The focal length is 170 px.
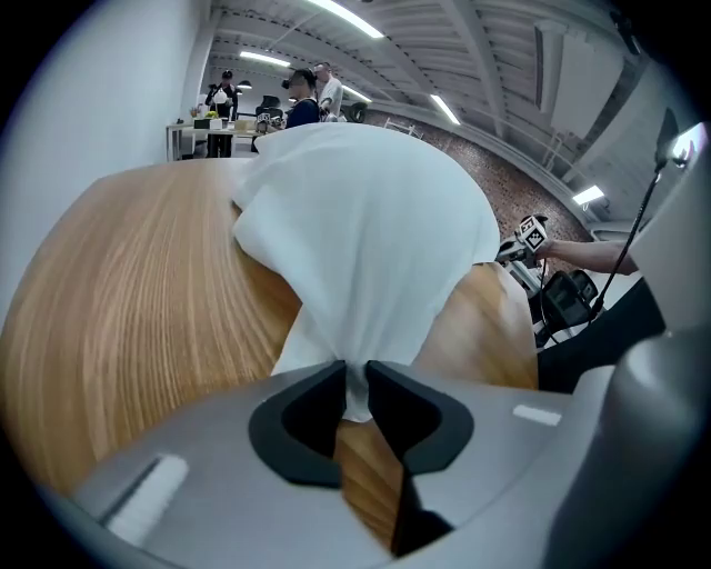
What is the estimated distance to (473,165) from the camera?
3302 mm

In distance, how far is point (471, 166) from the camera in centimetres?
334.7

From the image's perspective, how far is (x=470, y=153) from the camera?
3257 millimetres

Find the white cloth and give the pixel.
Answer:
(366, 233)

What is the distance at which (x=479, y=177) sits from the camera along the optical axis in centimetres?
331.7

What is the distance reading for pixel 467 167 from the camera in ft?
11.27
